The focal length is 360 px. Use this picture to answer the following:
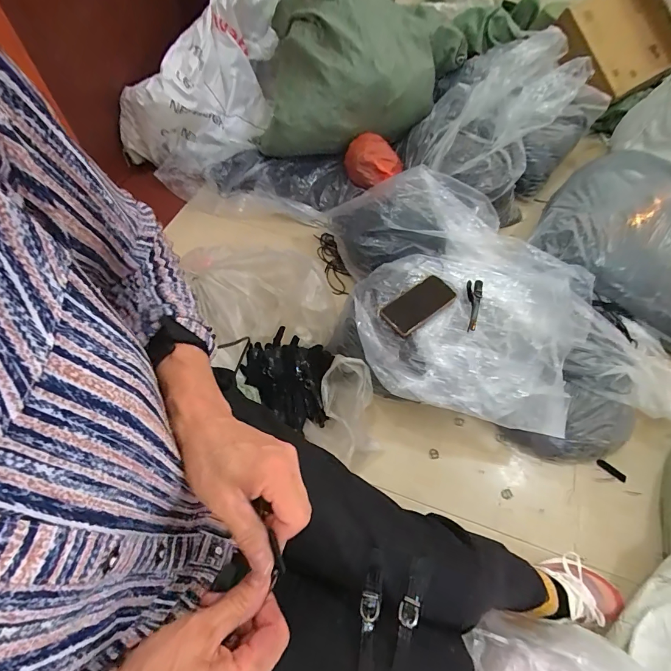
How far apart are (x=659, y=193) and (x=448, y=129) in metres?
0.671

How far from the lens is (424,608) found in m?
0.330

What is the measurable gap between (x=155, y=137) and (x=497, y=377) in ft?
3.776

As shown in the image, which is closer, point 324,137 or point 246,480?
point 246,480

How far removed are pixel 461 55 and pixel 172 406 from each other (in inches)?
56.42

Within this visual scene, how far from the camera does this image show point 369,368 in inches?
29.78

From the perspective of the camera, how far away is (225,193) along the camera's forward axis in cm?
112.7

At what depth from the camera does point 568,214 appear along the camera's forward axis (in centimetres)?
98.3

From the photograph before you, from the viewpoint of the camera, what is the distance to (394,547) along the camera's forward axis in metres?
0.349

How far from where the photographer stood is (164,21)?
1.047 meters

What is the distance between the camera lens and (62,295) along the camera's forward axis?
0.165 metres

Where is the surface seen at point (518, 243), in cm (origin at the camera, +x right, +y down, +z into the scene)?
(44.1, -22.2, 87.9)

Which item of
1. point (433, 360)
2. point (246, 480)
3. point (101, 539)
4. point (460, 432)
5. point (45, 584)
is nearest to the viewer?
point (45, 584)

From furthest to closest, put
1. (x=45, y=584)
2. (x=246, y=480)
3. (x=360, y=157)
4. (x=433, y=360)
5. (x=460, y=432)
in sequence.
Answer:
(x=360, y=157) → (x=460, y=432) → (x=433, y=360) → (x=246, y=480) → (x=45, y=584)

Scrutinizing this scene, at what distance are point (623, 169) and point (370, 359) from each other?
1.089 metres

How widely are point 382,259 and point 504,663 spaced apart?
2.477 feet

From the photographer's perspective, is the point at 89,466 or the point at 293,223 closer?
the point at 89,466

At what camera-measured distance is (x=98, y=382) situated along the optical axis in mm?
176

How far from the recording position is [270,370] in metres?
0.782

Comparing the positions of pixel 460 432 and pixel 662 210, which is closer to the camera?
pixel 460 432

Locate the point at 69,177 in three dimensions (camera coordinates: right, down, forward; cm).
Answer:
(-15.2, -9.0, 20.8)

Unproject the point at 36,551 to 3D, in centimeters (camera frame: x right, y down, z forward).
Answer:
(-13.0, 9.4, 15.8)

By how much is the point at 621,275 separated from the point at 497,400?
0.562 metres
